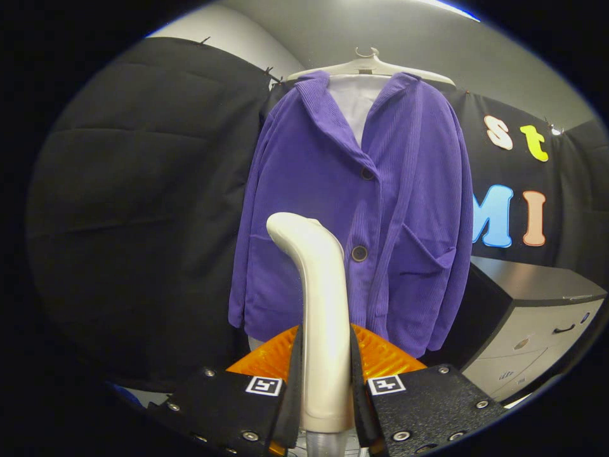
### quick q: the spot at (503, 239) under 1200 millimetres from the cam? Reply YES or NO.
YES.

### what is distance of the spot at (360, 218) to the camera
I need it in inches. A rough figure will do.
Roughly 11 inches from the viewpoint.

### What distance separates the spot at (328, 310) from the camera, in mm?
Around 111 millimetres.

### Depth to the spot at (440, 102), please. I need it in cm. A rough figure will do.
Close to 24 centimetres.

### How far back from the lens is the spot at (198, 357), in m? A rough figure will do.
Depth: 0.76 metres.

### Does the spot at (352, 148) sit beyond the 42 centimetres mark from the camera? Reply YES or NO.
NO.

